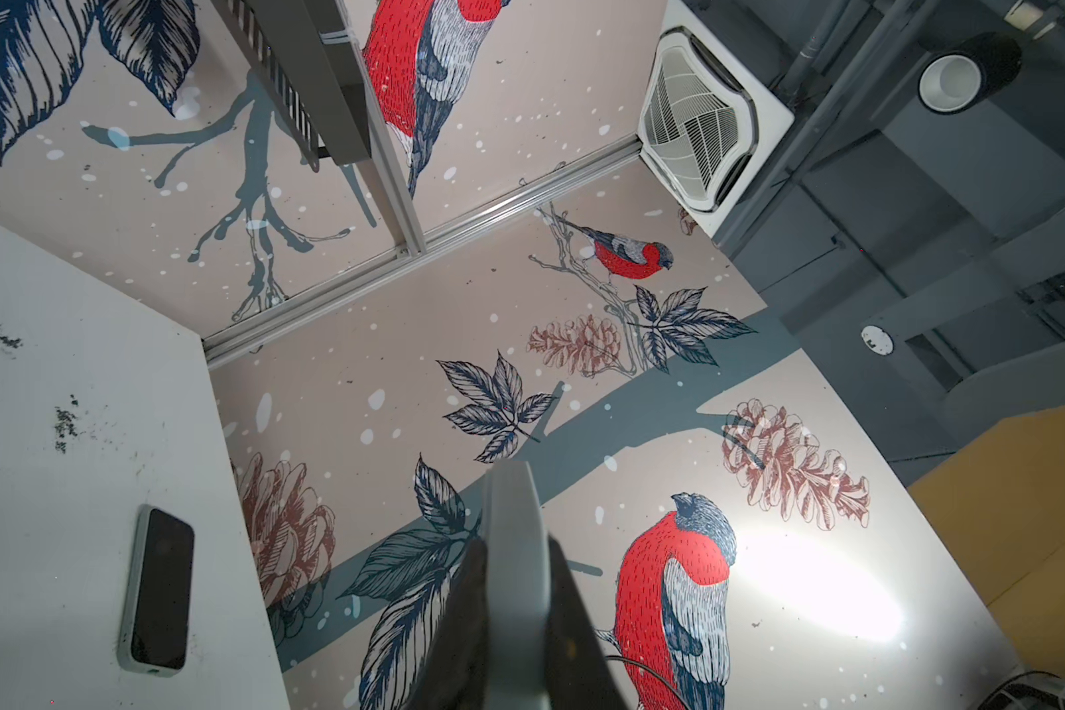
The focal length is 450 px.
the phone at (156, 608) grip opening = 6.4 centimeters
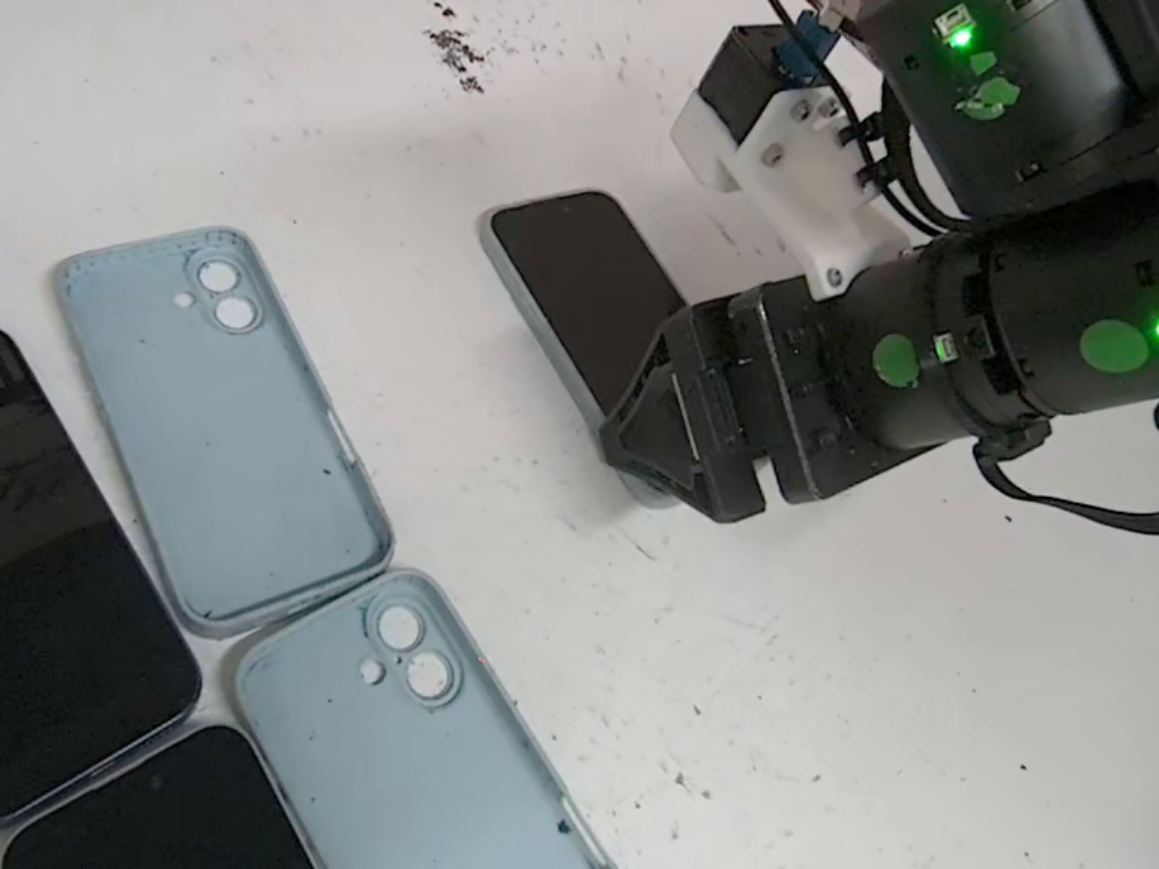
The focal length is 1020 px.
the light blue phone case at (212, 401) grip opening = 7.5 centimeters
